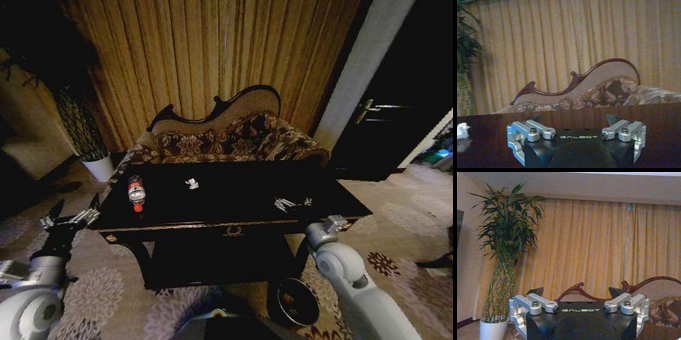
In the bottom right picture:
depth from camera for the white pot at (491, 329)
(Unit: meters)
~1.57 meters
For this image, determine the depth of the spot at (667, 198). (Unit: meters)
~2.11 meters
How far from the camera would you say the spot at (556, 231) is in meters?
~2.46 meters
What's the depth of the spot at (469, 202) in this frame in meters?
~2.09 meters
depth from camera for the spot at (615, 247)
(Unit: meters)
~2.33 meters
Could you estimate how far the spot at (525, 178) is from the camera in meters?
~1.94 meters
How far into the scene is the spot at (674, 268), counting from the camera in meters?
~2.25 meters
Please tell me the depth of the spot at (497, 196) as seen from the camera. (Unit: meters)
~2.39 meters
